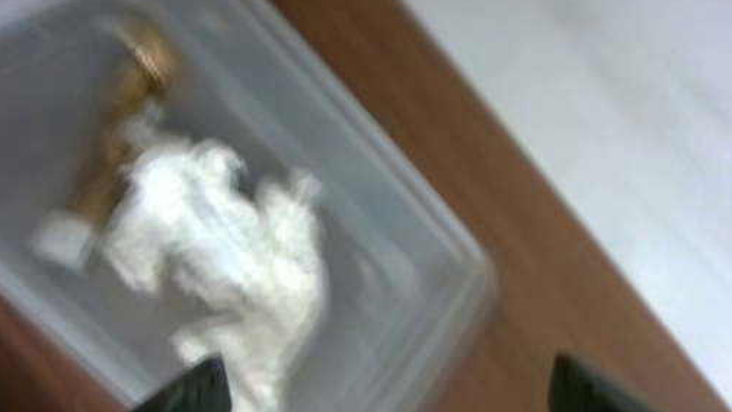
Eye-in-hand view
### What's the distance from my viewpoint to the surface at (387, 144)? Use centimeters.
41.1

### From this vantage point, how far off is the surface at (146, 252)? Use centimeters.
29.3

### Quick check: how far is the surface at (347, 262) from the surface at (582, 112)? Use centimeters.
25.2

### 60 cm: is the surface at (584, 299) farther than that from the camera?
Nope.

